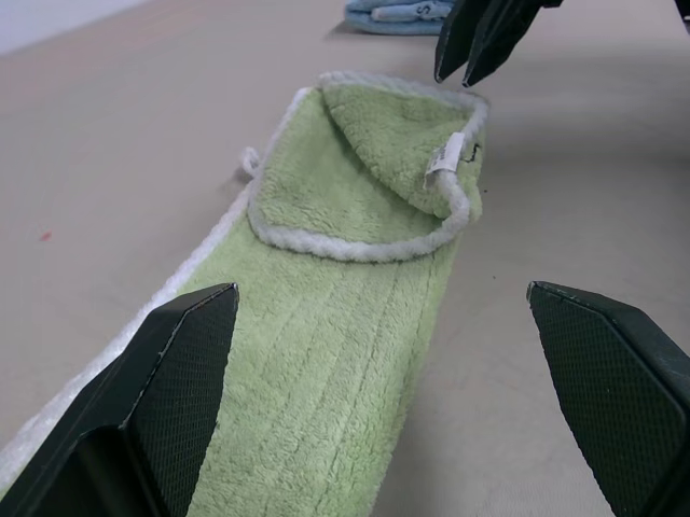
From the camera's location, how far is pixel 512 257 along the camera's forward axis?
17.3 cm

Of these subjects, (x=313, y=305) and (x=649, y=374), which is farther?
(x=313, y=305)

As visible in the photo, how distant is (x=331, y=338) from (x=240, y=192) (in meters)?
0.117

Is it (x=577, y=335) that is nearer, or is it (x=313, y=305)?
(x=577, y=335)

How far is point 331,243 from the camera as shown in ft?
0.588

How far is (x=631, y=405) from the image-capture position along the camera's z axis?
6.6 cm

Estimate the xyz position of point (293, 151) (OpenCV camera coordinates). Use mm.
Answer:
(-26, -56, 218)

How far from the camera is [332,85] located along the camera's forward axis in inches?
9.25

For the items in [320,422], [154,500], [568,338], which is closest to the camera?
[154,500]

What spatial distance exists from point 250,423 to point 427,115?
0.181 m

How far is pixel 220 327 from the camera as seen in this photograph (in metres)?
0.091

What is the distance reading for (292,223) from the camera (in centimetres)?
19.1

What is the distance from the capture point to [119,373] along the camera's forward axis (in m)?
0.063

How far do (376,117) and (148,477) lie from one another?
208 millimetres

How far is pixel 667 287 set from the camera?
0.157 metres

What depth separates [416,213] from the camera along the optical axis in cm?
19.6

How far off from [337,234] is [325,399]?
75mm

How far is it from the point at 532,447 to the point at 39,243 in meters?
0.244

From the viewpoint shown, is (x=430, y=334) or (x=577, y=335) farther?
(x=430, y=334)

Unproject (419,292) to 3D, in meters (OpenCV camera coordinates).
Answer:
(0.029, 0.012, 0.163)

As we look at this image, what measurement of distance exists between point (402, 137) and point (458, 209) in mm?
64

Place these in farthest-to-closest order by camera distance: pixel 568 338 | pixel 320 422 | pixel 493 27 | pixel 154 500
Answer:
pixel 493 27 → pixel 320 422 → pixel 568 338 → pixel 154 500

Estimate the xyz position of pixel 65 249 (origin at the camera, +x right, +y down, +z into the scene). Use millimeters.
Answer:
(-142, -6, 215)
